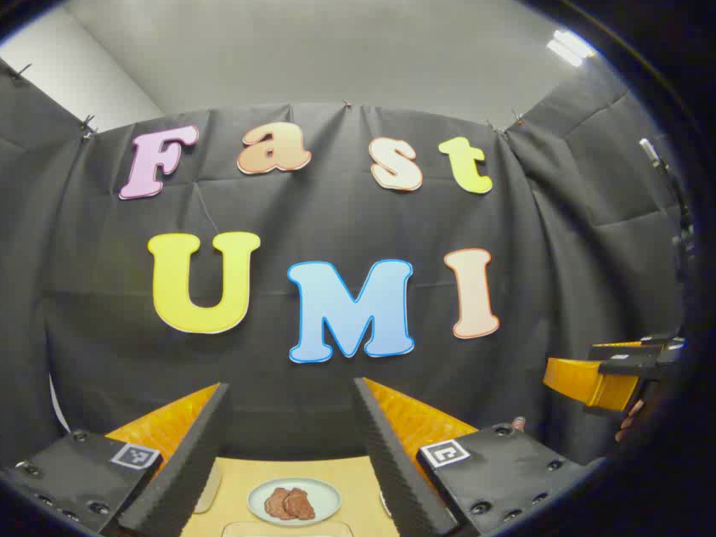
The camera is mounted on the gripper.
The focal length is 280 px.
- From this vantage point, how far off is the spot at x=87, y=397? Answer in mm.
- 476 millimeters or so.
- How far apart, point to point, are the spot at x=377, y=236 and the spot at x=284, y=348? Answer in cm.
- I'd say 46 centimeters.
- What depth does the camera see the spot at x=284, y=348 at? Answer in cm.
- The camera is 71 centimeters from the spot at x=284, y=348.
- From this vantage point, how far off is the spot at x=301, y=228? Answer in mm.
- 783 millimeters, roughly.
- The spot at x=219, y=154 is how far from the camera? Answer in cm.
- The spot at x=219, y=154 sits about 78 centimeters away.
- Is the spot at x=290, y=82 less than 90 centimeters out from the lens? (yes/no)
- no
